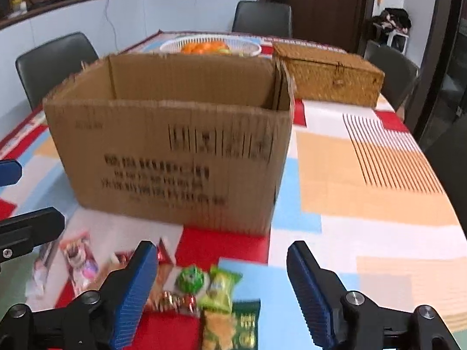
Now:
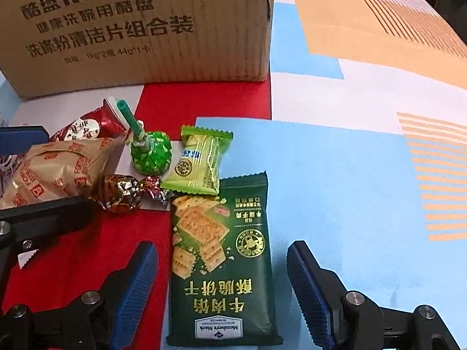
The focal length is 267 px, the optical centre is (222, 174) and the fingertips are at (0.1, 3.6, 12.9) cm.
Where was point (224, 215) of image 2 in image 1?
[234, 323]
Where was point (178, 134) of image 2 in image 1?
[207, 269]
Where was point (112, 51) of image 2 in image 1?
[167, 204]
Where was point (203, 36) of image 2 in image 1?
[231, 210]
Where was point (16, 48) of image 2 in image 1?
[90, 175]
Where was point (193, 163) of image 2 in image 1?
[218, 292]
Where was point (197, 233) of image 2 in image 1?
[218, 332]
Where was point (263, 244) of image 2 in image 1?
[254, 341]
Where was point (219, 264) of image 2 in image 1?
[229, 349]
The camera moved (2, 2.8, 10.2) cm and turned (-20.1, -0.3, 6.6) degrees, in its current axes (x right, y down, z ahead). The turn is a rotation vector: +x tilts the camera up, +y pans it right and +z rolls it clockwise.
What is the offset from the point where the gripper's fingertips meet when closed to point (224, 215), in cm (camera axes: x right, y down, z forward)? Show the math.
Same point in image 1: (234, 323)
Lens distortion: too large to triangulate
Depth ~ 12.8 cm
Right of the camera = (x - centre x) * depth / focal length = (224 - 222) * 12.8 / 267 = 0.1 cm
Down from the camera = (y - centre y) * depth / focal length = (215 - 174) * 12.8 / 267 = 2.0 cm
From the fingertips = (right, down, depth) - fingertips = (0.1, 2.0, 12.8) - (0.1, 3.6, 12.9) = (0.0, -1.6, -0.1) cm
Would closing now pinch that exact spot? maybe
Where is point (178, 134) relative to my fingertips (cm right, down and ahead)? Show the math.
Same point in image 1: (207, 269)
Lens distortion: too large to triangulate
Depth ~ 16.8 cm
Right of the camera = (x - centre x) * depth / focal length = (178 - 222) * 16.8 / 267 = -2.8 cm
Down from the camera = (y - centre y) * depth / focal length = (134 - 174) * 16.8 / 267 = -2.5 cm
From the fingertips = (right, down, depth) - fingertips = (-2.8, -2.5, 16.8) - (0.1, 3.6, 12.9) = (-2.9, -6.1, 3.9) cm
Would closing now pinch that exact spot? no
